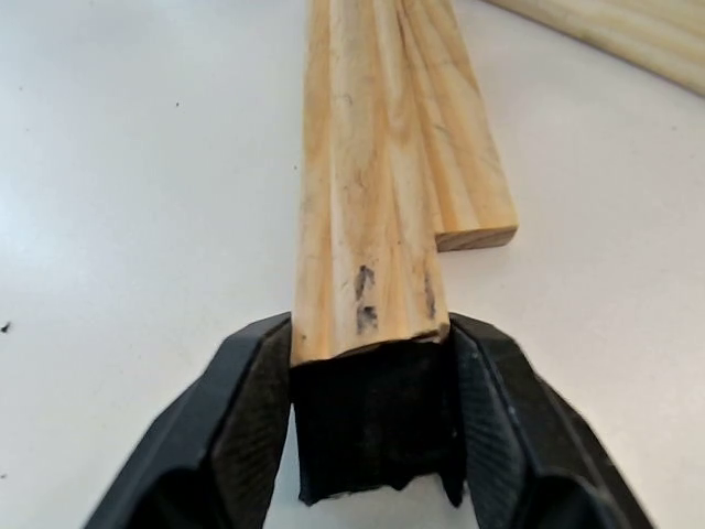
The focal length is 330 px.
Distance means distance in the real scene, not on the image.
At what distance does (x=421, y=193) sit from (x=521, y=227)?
0.142 feet

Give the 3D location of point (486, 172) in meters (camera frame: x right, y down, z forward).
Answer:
(0.043, -0.041, 0.116)

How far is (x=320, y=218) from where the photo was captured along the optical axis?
10.1 cm

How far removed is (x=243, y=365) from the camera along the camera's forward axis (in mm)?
66

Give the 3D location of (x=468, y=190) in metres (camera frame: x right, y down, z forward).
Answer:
(0.036, -0.034, 0.113)

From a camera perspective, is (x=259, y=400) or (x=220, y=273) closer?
(x=259, y=400)

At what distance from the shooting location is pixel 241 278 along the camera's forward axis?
11.7 cm

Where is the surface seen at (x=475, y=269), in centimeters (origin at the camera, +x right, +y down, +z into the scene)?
(3.8, -0.7, 11.3)

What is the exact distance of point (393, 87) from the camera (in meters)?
0.117

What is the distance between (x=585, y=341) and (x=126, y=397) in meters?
0.141

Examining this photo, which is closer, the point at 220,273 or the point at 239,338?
the point at 239,338

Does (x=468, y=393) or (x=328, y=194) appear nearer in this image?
(x=468, y=393)

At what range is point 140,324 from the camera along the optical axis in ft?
0.371

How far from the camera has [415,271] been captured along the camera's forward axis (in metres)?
0.088

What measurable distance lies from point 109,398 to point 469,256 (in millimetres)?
125

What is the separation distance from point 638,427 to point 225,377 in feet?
0.350

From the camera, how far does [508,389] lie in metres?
0.061

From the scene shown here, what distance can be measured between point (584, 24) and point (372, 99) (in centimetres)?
11.5

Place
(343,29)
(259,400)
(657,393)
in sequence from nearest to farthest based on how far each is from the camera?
(259,400) < (657,393) < (343,29)

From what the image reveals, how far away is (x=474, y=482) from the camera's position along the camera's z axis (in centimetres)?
7.1

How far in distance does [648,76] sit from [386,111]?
0.124 metres

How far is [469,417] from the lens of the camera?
7.3cm

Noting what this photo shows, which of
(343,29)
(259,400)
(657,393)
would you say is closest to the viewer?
(259,400)
